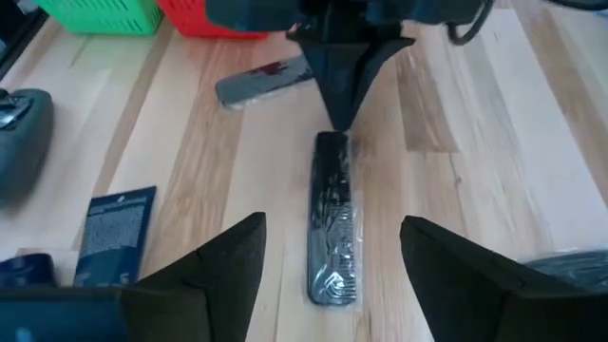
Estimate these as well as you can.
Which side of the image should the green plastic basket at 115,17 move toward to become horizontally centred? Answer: Right
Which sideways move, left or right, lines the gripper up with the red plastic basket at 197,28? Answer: Left
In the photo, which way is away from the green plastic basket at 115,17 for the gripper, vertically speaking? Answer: Down
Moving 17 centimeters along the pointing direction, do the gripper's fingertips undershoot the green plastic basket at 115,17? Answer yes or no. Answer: Yes
